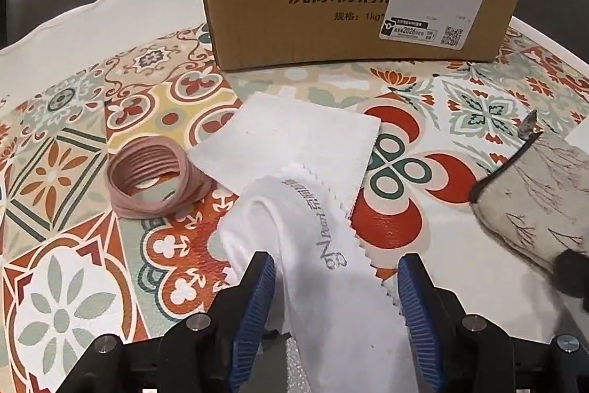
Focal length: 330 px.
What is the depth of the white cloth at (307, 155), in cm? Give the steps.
Physical span ≈ 7.9 cm
Edges: (211, 136), (366, 167)
Span in pixels = √((366 - 211)² + (167 - 136)²) = 158 px
Distance from the camera = focal length · physical span / span in pixels = 330 · 7.9 / 158 = 16.5 cm
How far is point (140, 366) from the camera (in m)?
0.06
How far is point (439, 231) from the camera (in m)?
0.14
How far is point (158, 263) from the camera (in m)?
0.12
